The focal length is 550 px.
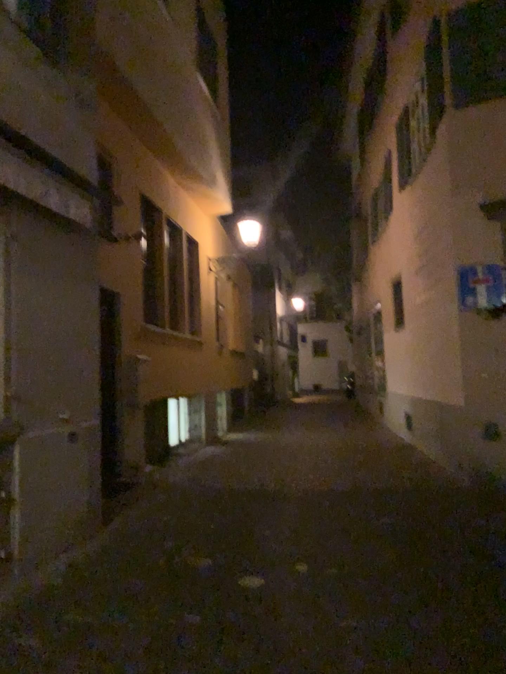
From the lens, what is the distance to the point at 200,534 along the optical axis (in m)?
4.84

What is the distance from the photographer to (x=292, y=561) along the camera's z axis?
421 centimetres

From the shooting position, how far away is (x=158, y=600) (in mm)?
3527

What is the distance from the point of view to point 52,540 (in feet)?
14.1

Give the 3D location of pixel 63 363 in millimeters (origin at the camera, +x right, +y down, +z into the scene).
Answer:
(-1596, 285, 4684)

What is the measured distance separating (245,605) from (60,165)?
3537 mm

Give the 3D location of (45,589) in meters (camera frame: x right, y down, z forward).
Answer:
(-1.36, 1.71, 3.64)

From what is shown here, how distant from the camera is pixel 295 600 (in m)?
3.55

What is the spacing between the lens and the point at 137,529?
4.95m

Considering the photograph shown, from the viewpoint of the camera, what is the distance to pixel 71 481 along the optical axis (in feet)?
15.2

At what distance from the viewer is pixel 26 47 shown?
4.33m

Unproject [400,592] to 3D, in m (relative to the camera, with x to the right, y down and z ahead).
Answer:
(0.97, 1.71, 3.60)

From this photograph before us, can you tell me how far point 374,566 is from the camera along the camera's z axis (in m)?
4.06

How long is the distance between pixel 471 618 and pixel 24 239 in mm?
3954
